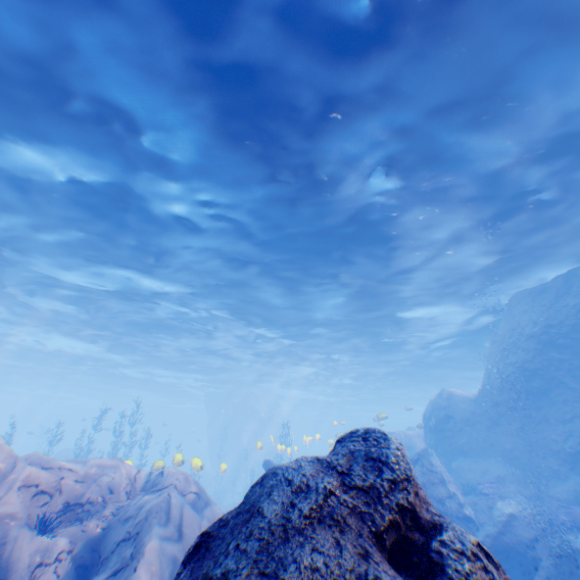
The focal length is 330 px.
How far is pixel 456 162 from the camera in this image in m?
9.76

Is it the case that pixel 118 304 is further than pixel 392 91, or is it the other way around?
pixel 118 304

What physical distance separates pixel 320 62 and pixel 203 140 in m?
3.92

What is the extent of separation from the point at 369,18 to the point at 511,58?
3373mm

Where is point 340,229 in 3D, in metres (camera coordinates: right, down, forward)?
(2.04, -2.40, 12.94)

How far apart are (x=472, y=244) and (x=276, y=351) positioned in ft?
62.3

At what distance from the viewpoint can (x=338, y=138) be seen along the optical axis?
366 inches

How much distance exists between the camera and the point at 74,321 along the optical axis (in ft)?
78.6

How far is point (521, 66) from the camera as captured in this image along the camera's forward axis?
7.32 metres

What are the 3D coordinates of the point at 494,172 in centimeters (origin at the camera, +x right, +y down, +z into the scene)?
(640, -367, 997)

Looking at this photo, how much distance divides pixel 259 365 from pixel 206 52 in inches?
1120

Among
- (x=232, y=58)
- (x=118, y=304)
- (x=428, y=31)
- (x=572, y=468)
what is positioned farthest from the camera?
(x=118, y=304)

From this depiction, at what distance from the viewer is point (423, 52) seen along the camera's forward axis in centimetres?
723

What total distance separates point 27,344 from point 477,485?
117 ft

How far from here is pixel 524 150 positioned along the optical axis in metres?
9.23

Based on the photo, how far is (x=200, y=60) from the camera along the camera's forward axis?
7.76 metres

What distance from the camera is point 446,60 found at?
7.34m

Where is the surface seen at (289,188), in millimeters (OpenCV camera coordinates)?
(11, -3436, 11156)

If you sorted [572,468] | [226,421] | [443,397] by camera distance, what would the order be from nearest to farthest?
[572,468] < [443,397] < [226,421]

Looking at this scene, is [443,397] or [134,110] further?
[443,397]

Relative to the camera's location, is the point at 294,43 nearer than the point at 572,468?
Yes

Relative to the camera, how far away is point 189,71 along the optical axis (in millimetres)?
8006

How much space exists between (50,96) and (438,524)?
38.8 ft
